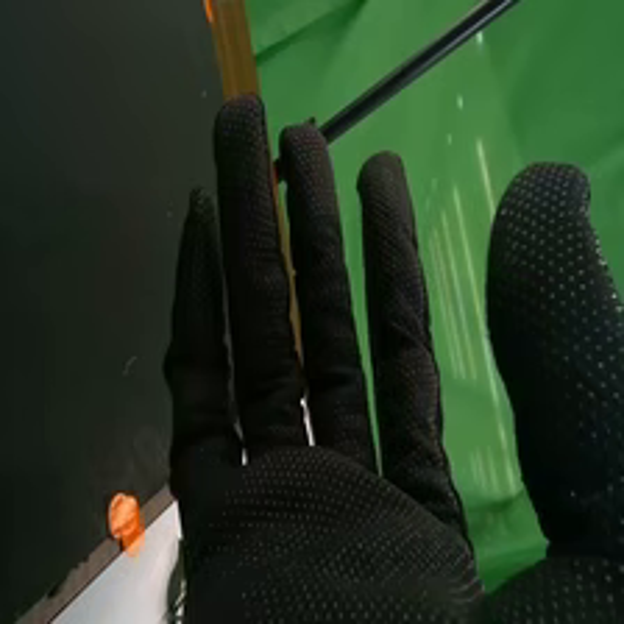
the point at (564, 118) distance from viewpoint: 1149mm
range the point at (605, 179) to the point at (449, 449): 776mm
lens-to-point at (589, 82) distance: 1124mm
